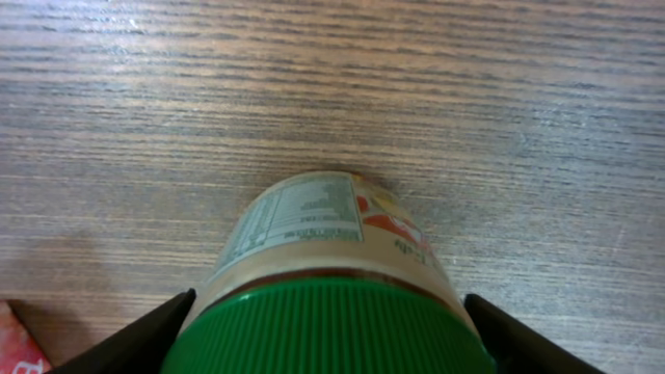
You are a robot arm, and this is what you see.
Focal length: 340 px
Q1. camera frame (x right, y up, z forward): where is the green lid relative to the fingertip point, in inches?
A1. (-0.1, 0.6, -1.8)

